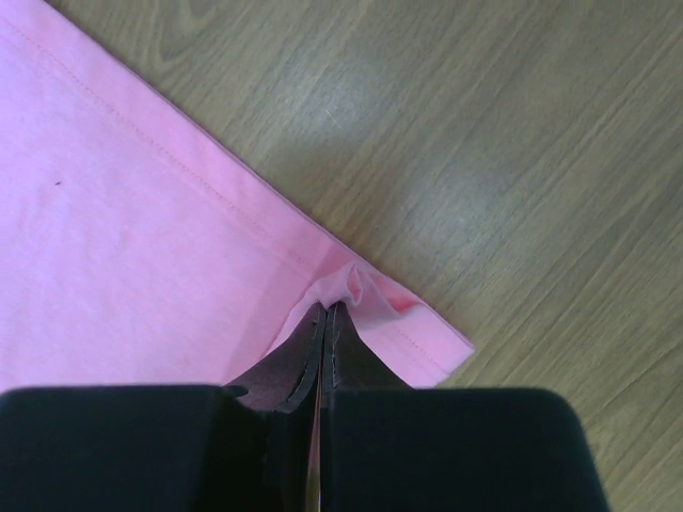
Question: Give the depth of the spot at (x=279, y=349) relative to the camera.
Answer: Its depth is about 10.0 cm.

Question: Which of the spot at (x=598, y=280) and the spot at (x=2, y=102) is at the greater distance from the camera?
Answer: The spot at (x=598, y=280) is farther.

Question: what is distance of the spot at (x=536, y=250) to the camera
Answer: I'd say 20.1 cm.

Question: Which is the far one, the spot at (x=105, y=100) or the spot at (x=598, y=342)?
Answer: That would be the spot at (x=598, y=342).

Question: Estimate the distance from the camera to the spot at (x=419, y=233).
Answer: The spot at (x=419, y=233) sits about 19.7 cm away.

